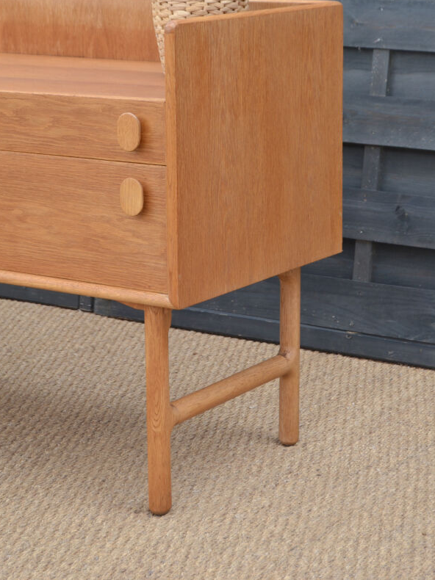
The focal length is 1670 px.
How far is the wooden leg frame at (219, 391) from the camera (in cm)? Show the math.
Opposite edges: (159, 307), (164, 515)
Actual span ≈ 30.7 cm
Span in the image = √((164 − 159)² + (515 − 307)²) = 208 px
Distance = focal length × actual span / span in the image = 1670 × 30.7 / 208 = 246.5 cm
